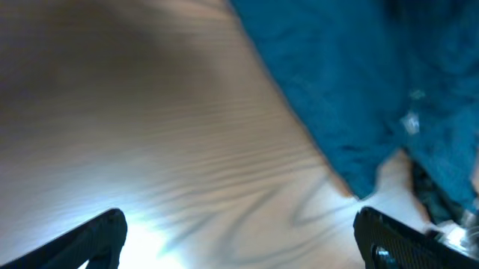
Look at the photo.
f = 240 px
Prompt: How should I move — left/right, up/down — so the gripper aims at the garment at pixel (371, 60)? Roughly is fine.
Response: right 19 centimeters, up 2 centimeters

Prompt: Work out how far the garment at pixel (371, 60) is from the camera's viewpoint. Roughly is fine.
Response: 35 centimeters

